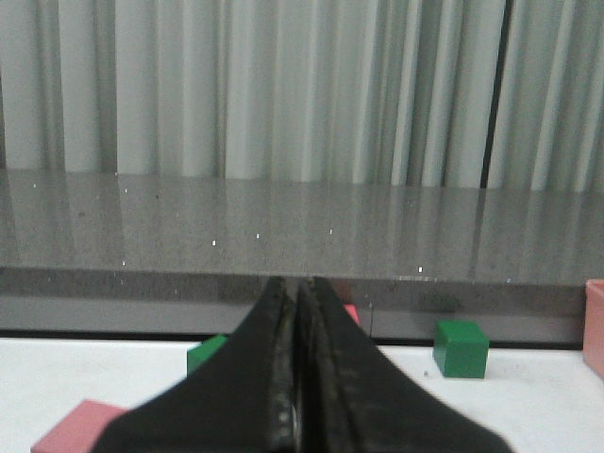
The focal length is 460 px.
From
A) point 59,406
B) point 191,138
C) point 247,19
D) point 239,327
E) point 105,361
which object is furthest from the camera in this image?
point 191,138

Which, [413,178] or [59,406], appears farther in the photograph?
[413,178]

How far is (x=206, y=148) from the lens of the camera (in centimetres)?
121.0

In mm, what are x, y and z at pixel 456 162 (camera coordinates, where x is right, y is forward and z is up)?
(406, 1227, 113)

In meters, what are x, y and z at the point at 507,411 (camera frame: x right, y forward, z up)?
(0.216, 0.493, -0.218)

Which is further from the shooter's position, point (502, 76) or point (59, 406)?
point (502, 76)

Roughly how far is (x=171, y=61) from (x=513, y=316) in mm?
946

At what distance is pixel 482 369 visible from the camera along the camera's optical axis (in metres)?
0.547

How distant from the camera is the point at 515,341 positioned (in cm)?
62.3

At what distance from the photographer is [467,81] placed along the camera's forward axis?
1178 mm

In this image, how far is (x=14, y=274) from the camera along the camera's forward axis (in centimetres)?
58.5

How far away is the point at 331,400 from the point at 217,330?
1.884 feet

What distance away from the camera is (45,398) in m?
0.486

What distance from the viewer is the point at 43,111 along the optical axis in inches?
46.83

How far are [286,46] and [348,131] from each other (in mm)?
262

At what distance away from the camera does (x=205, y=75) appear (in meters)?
1.166

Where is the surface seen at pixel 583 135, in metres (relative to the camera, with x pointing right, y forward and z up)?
(0.722, 1.200, 0.180)

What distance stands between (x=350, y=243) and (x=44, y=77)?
93.7 cm

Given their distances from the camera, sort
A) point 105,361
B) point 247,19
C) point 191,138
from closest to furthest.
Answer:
point 105,361 < point 247,19 < point 191,138

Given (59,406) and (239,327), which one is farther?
(59,406)

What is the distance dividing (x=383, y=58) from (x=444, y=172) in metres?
0.344

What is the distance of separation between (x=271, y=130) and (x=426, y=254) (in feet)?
2.113

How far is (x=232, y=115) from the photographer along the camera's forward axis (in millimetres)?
1174
